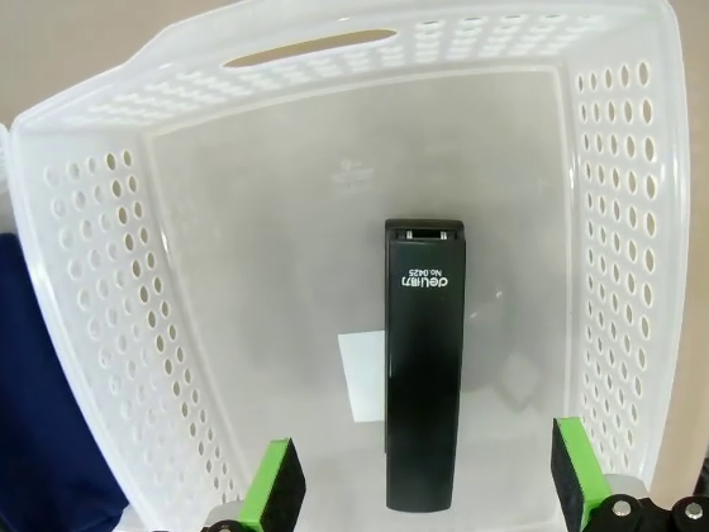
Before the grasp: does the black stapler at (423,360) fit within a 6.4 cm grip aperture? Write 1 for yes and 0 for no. 1
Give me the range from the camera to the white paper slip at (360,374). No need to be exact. 22 cm
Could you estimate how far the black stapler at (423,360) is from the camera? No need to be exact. 17 cm
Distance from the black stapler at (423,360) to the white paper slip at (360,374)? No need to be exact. 6 cm
